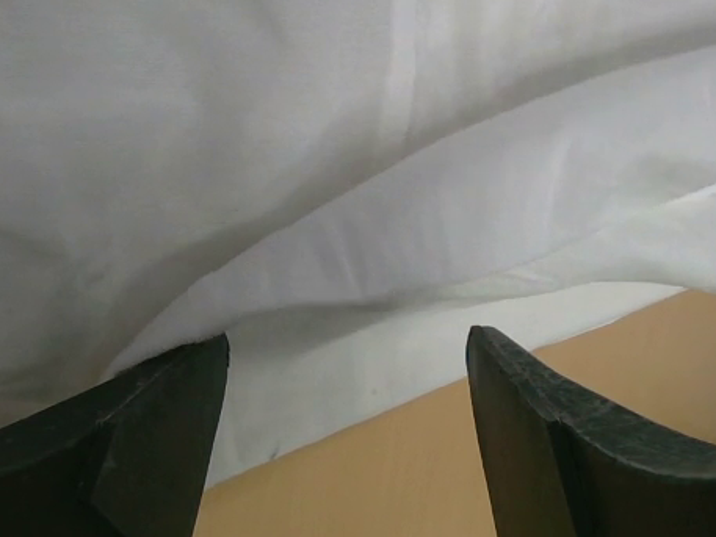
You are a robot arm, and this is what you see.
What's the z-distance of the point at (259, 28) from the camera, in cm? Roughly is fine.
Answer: It's 13 cm away.
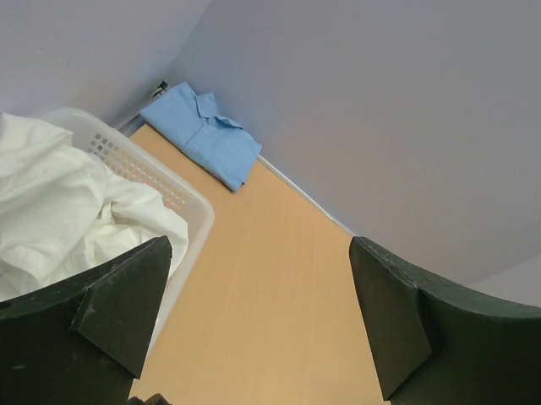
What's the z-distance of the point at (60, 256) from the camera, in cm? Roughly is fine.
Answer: It's 34 cm away.
